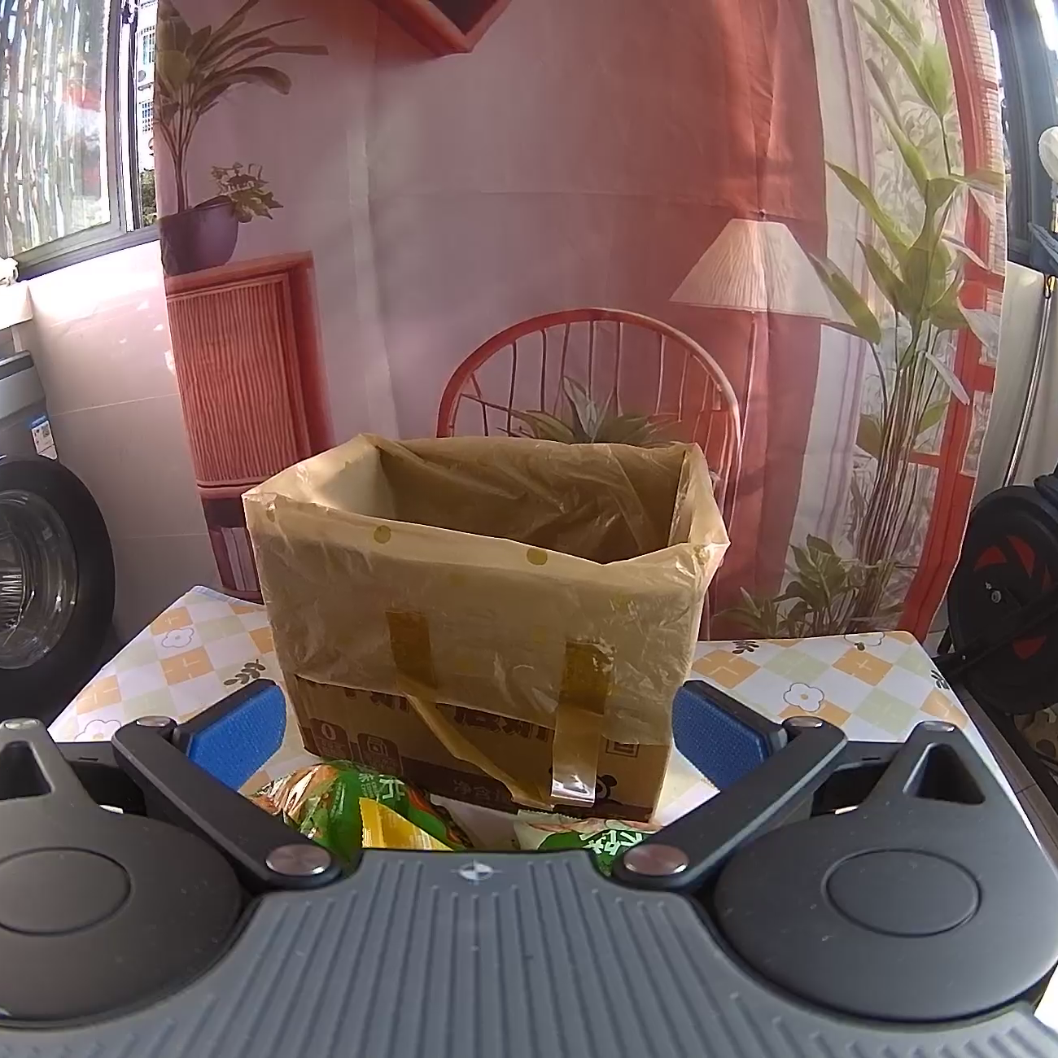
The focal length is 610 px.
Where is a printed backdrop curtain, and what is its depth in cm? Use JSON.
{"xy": [562, 243], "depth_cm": 63.8}
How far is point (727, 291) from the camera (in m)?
0.658
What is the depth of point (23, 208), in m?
1.050
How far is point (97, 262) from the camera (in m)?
0.913
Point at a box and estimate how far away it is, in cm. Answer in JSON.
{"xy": [481, 618], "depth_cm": 34.2}
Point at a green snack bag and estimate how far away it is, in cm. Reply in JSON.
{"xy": [351, 805], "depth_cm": 32.2}
